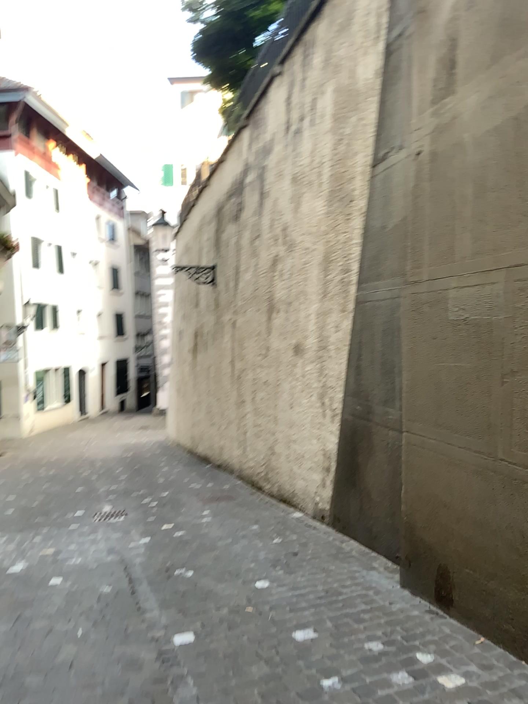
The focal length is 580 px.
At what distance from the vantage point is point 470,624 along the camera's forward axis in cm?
290

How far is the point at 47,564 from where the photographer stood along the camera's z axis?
4723 millimetres

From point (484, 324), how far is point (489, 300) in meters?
0.12

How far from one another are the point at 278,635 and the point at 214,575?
1.18 m

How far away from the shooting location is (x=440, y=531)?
3.16 m

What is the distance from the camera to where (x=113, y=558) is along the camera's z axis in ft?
15.7

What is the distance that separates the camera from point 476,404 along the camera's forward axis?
2.85m

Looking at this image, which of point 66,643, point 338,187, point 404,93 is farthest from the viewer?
point 338,187

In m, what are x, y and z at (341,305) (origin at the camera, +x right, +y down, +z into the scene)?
(0.65, -0.33, 4.87)

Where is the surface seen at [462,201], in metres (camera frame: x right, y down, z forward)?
(1.00, -0.72, 2.93)

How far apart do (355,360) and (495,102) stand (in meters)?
2.25

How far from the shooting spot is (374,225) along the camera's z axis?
4152 millimetres

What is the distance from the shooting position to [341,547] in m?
4.59

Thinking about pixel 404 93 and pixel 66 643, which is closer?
pixel 66 643

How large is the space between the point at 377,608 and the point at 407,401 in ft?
3.90

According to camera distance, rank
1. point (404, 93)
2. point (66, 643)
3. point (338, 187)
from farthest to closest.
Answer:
1. point (338, 187)
2. point (404, 93)
3. point (66, 643)

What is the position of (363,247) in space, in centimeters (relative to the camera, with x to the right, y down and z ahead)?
(75, -73, 439)

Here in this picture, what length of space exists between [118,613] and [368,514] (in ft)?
6.09

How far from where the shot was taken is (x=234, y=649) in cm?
298

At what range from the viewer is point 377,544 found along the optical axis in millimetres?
4156

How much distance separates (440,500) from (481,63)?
87.3 inches
